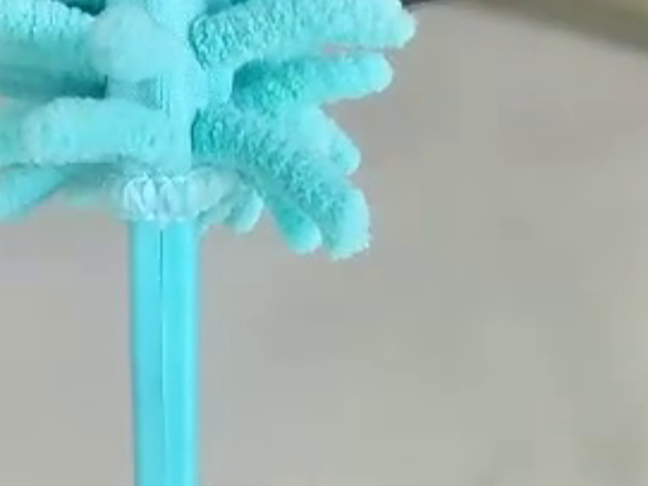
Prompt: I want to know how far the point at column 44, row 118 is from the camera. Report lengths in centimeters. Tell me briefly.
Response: The depth of the point at column 44, row 118 is 10.9 cm.

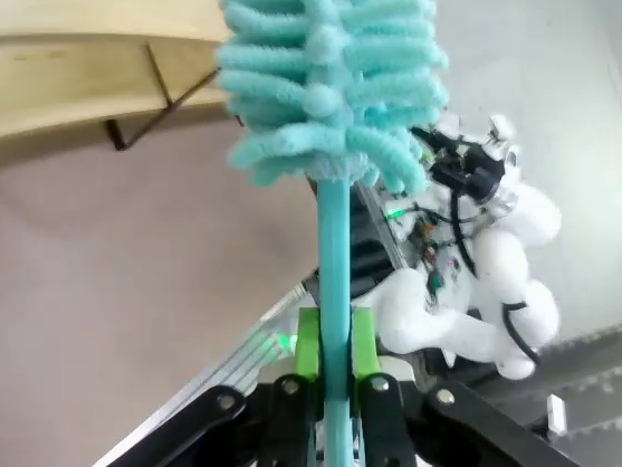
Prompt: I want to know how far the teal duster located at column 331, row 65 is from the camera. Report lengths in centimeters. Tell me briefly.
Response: The depth of the teal duster located at column 331, row 65 is 10.7 cm.

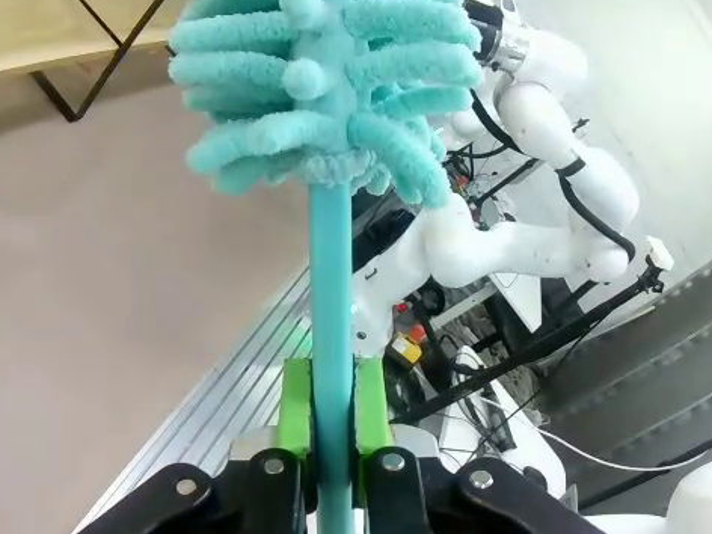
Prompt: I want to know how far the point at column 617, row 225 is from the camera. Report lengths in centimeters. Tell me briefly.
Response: The depth of the point at column 617, row 225 is 98.4 cm.

